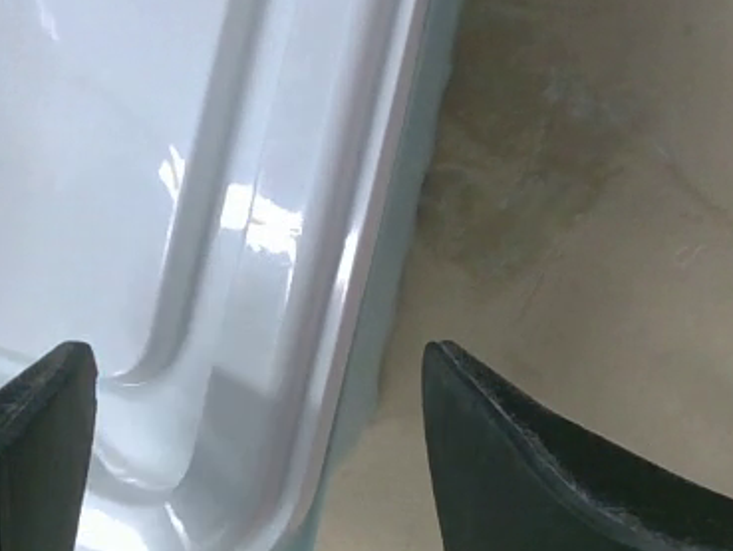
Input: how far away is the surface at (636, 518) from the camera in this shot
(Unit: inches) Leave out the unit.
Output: 3.0
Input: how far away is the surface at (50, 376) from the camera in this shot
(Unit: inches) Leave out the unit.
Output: 4.7
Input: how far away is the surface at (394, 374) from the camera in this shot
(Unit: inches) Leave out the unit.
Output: 12.5
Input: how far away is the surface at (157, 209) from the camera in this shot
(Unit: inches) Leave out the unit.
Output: 6.7
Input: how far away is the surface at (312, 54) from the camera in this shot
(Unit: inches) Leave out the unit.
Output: 6.4
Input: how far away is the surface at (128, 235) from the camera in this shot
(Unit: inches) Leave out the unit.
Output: 6.8
